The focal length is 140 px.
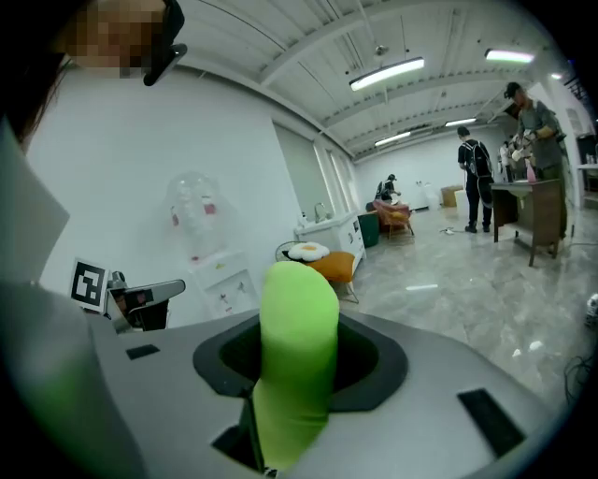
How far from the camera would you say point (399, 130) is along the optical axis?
313.5cm

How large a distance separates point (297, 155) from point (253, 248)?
1888 mm

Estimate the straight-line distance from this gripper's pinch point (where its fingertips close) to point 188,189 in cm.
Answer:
80.6

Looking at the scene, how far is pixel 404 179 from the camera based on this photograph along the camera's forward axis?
408.0 cm

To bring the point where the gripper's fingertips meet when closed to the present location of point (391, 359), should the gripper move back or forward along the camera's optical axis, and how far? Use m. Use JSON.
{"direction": "back", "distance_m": 0.058}

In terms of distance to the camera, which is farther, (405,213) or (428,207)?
(428,207)

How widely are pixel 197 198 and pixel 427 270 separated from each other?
2078 mm

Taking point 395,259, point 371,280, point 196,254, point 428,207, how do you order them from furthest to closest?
1. point 428,207
2. point 395,259
3. point 371,280
4. point 196,254

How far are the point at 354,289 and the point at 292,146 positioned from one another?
7.770 ft

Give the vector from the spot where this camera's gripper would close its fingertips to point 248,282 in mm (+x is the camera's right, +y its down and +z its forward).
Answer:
(-272, 175, 624)

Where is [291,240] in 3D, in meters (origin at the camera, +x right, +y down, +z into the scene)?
(-0.078, 0.007, 1.502)

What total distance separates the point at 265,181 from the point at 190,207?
2.911 feet

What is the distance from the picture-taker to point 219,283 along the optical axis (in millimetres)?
611

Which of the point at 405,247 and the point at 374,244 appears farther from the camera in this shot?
the point at 374,244

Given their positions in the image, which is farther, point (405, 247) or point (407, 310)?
point (405, 247)

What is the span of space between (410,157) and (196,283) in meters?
6.135

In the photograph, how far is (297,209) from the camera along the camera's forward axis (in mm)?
1683

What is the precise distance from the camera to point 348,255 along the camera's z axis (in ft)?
3.534

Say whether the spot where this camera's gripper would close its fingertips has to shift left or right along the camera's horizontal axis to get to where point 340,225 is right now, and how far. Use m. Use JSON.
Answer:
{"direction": "right", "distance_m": 0.418}

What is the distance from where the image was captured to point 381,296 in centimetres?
117.9

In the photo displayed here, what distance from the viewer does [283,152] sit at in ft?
6.295

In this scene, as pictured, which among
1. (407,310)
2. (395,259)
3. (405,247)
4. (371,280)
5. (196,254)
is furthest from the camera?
(405,247)

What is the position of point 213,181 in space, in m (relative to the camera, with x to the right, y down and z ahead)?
(-0.485, -0.329, 0.696)

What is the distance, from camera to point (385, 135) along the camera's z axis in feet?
10.823

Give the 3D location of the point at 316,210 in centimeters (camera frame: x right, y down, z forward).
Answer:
(23.2, -39.9, 189.9)

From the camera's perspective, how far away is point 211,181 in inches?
26.81

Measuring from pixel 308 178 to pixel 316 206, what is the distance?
80.4 centimetres
